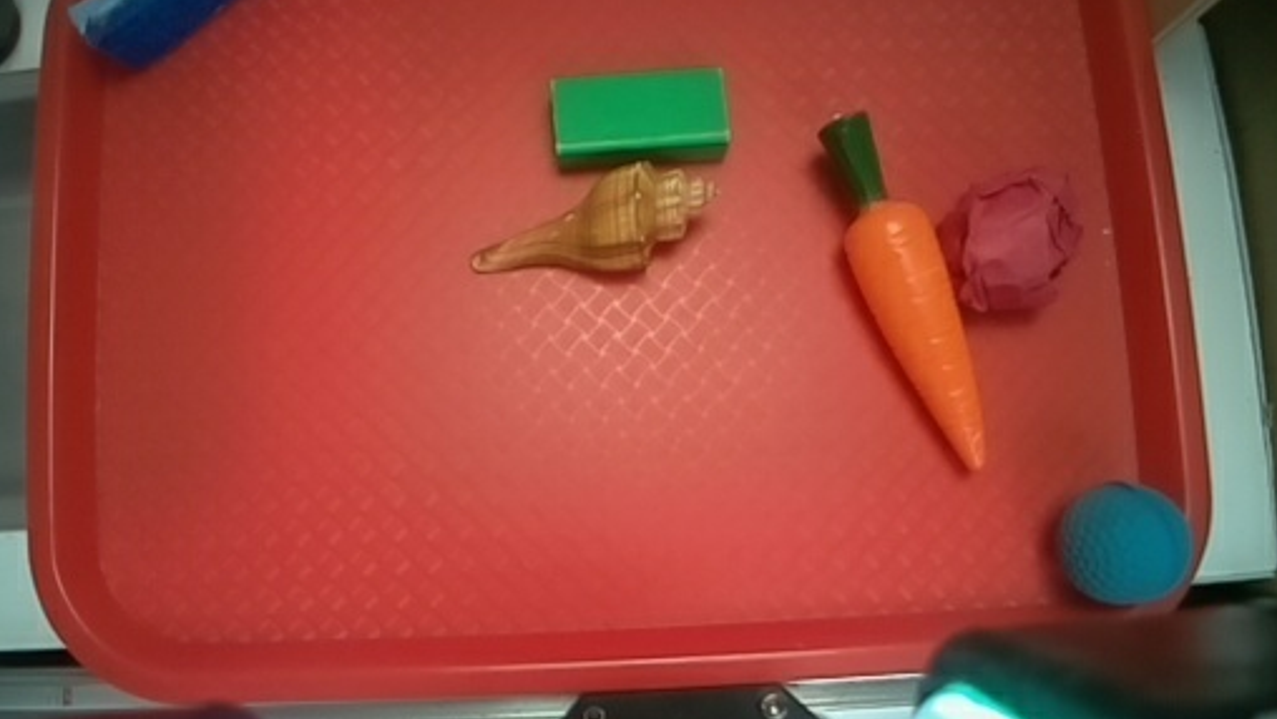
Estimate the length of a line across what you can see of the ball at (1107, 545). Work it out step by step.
Actual size: about 4.7 cm
Edges: (1059, 545), (1195, 545)
Apparent size = 1195 - 1059 = 136 px
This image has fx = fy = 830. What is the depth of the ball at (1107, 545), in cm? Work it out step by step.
Depth = focal length * actual size / apparent size = 830 * 4.7 / 136 = 28.7 cm
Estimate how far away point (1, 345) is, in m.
0.33
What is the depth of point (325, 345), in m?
0.32
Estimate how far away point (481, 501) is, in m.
0.32
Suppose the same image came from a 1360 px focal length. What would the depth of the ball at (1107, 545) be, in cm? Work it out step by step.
Depth = focal length * actual size / apparent size = 1360 * 4.7 / 136 = 47.0 cm
